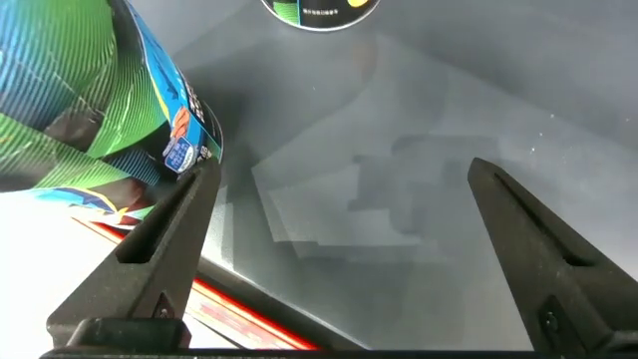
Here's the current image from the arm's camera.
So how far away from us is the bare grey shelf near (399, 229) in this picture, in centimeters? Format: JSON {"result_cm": 14.0}
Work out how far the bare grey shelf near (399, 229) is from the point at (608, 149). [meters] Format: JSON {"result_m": 0.108}
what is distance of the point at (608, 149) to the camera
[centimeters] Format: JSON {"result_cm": 15.3}
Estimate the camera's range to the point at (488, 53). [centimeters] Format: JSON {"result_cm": 16.6}
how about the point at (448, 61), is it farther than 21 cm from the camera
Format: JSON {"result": false}
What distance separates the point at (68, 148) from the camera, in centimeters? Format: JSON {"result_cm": 7.7}
